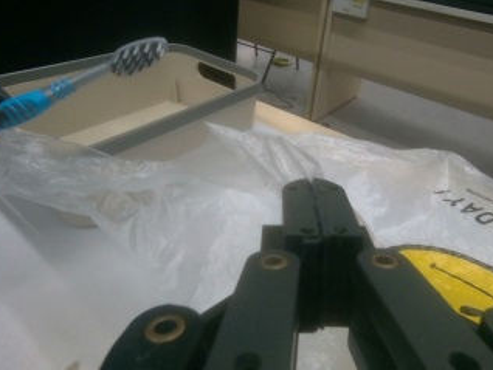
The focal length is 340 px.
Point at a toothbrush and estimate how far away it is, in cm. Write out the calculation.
Location: (137, 54)
Endpoints: (5, 116), (167, 42)
Apparent size = √((167 - 5)² + (116 - 42)²) = 178 px
Real size ≈ 9.3 cm
Distance = focal length × real size / apparent size = 340 × 9.3 / 178 = 17.8 cm
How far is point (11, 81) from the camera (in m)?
0.364
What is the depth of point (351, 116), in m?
2.045
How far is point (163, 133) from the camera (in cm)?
32.1
